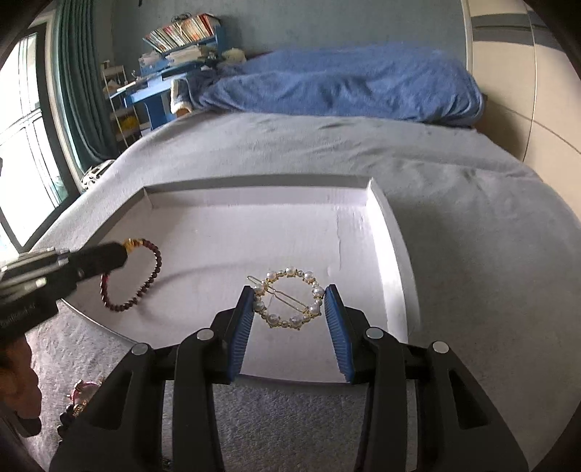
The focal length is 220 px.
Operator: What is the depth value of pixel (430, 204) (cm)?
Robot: 23.2 cm.
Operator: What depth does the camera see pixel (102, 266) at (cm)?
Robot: 10.5 cm.
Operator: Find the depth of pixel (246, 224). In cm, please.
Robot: 22.4 cm.
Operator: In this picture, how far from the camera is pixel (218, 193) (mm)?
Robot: 246 mm.
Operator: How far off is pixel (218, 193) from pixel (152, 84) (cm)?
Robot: 154.5 cm.
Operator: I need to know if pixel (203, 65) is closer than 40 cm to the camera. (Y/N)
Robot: N.
